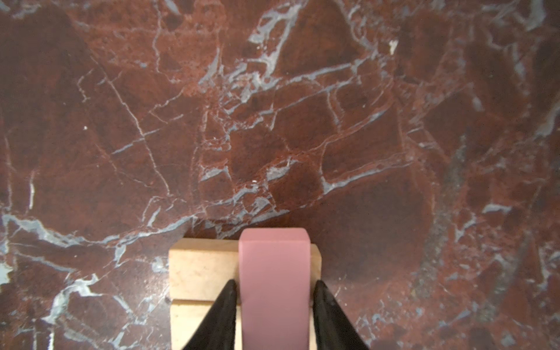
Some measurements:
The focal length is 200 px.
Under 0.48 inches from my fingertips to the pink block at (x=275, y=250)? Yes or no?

no

